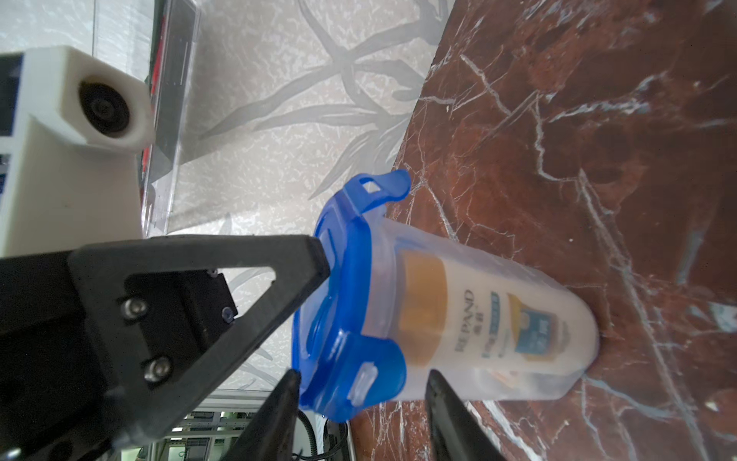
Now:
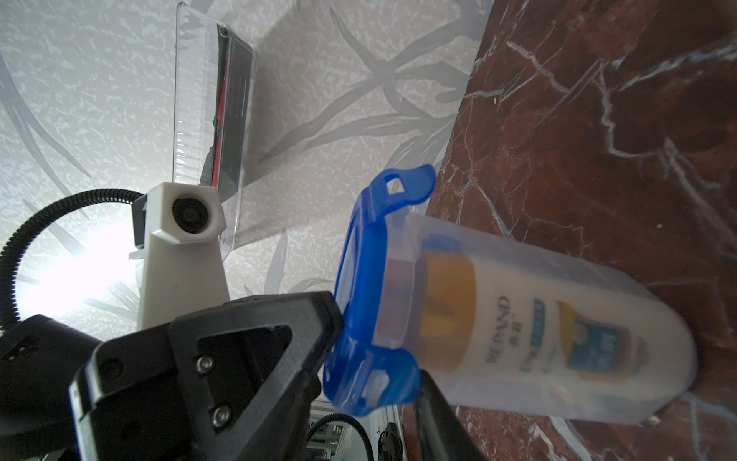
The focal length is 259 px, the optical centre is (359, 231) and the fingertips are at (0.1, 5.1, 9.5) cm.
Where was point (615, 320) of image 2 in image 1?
[547, 308]
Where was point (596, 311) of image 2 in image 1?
[535, 301]
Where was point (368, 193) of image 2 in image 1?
[343, 190]
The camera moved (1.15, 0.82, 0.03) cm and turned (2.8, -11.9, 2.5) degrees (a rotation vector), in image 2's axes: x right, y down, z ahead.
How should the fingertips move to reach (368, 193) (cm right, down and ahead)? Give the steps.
Same point in image 1: (343, 190)
Lens distortion: small
Without the rotation = (343, 190) rotated by (-2.8, 11.9, -2.5) degrees = (395, 202)
Disparity in x = 395 - 368 = 27 px
Pixels from centre = 395 - 359 = 36 px
Depth = (focal length * move right - pixels from centre * move ahead) / disparity = (259 * 1.15 - 36 * 0.03) / 27 = (297.85 - 1.08) / 27 = 296.77 / 27 = 11.0 cm
Right of the camera = (x - centre x) * depth / focal length = (368 - 359) * 11.0 / 259 = 0.4 cm
Down from the camera = (y - centre y) * depth / focal length = (193 - 231) * 11.0 / 259 = -1.6 cm
Offset = (right, down, depth) - fingertips = (0.4, -1.6, 11.0) - (0.1, 5.1, 9.5) = (0.3, -6.7, 1.5) cm
Between the fingers? no
